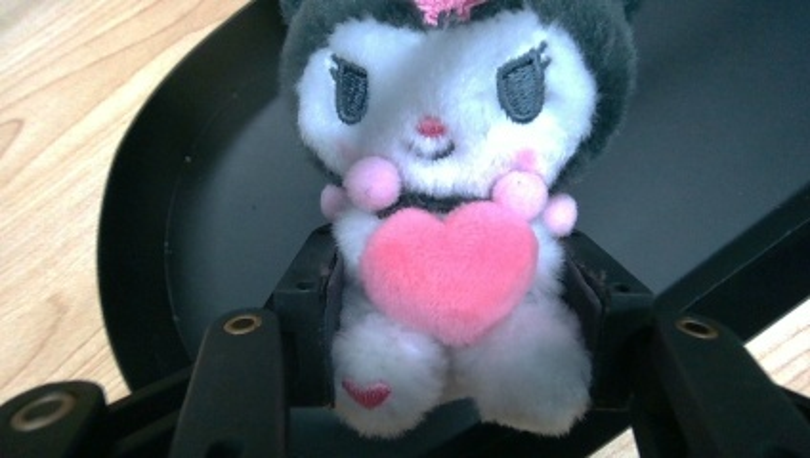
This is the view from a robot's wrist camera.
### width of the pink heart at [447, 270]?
25 mm or so.

